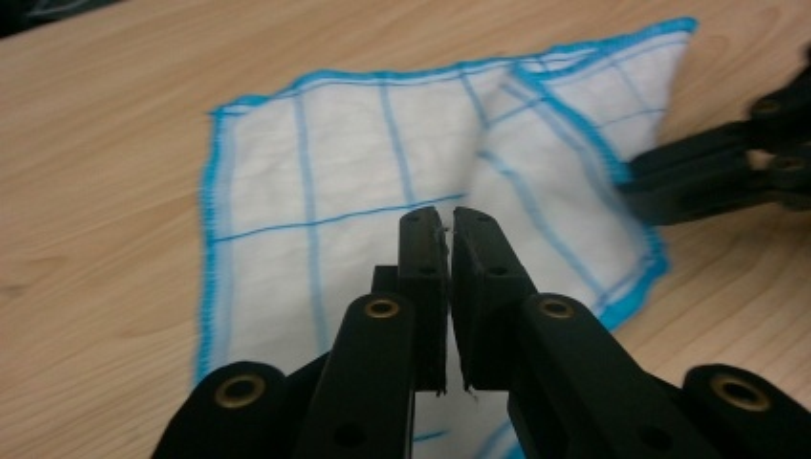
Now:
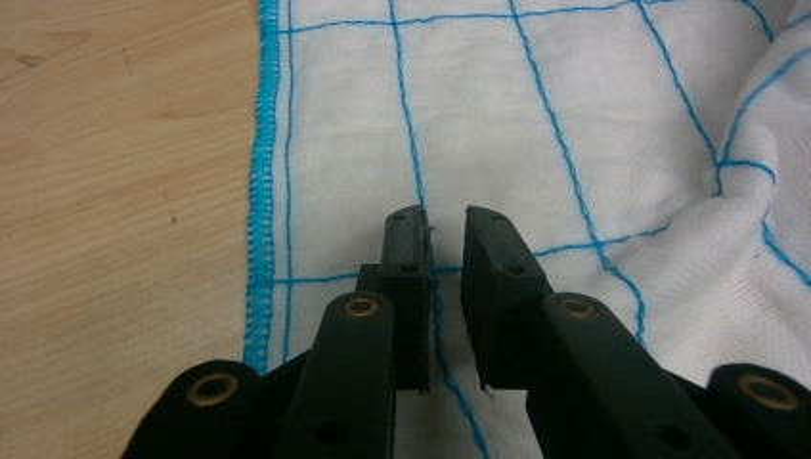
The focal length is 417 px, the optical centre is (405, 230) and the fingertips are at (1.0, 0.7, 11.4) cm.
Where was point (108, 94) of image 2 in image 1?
[78, 318]
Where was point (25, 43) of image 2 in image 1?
[12, 272]
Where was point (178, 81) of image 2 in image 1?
[136, 299]
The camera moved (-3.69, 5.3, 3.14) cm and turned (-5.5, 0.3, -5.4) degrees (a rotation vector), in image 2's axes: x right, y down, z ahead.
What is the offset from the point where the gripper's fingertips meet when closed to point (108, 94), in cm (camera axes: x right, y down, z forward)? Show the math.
Match in image 1: (78, 318)
Lens distortion: small
Without the rotation = (78, 318) rotated by (5.5, -0.3, 5.4) degrees = (73, 246)
Parallax in y = 246 − 94 = 152 px
Pixels from centre = 246 − 230 = 16 px
Depth = (focal length × move down − pixels from centre × move ahead) ÷ parallax = (417 × 5.3 − 16 × 3.14) ÷ 152 = (2210.1 − 50.24) ÷ 152 = 2159.86 ÷ 152 = 14.2 cm
Right of the camera ≈ -10.3 cm
Down from the camera ≈ -4.7 cm
Offset = (right, down, depth) − fingertips = (-10.3, -4.7, 14.2) − (1.0, 0.7, 11.4) = (-11.3, -5.4, 2.8) cm
Between the fingers? no
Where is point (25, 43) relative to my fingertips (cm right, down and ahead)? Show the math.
Match in image 1: (12, 272)
Lens distortion: small
Without the rotation = (12, 272) rotated by (5.5, -0.3, 5.4) degrees = (8, 195)
Parallax in y = 195 − 43 = 152 px
Pixels from centre = 195 − 230 = -35 px
Depth = (focal length × move down − pixels from centre × move ahead) ÷ parallax = (417 × 5.3 − (-35) × 3.14) ÷ 152 = (2210.1 − (-109.9)) ÷ 152 = 2320 ÷ 152 = 15.3 cm
Right of the camera ≈ -14.1 cm
Down from the camera ≈ -6.9 cm
Offset = (right, down, depth) − fingertips = (-14.1, -6.9, 15.3) − (1.0, 0.7, 11.4) = (-15.1, -7.6, 3.9) cm
Between the fingers? no
